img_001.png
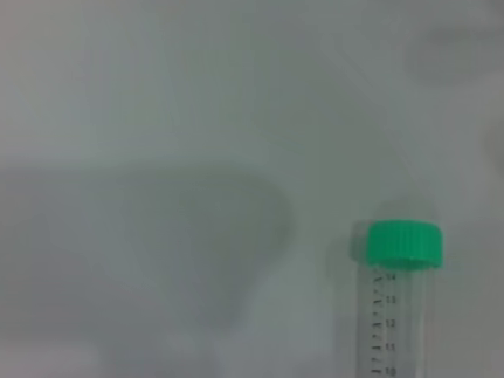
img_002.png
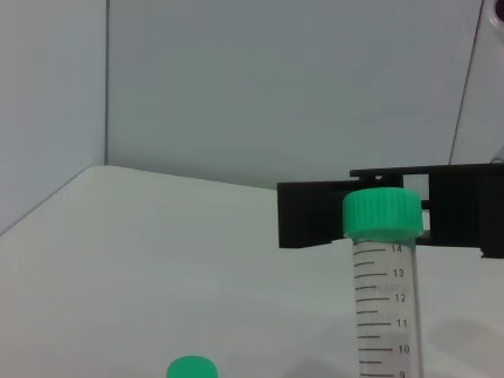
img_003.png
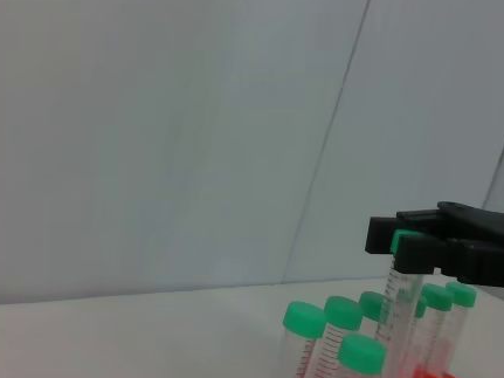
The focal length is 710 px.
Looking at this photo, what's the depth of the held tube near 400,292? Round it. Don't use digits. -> thirty-nine centimetres
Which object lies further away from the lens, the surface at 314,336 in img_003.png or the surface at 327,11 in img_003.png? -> the surface at 327,11 in img_003.png
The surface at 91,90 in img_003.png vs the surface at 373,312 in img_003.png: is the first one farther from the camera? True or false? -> true
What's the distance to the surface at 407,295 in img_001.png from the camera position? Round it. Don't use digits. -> twenty-two centimetres
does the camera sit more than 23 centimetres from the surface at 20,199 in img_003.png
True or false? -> true
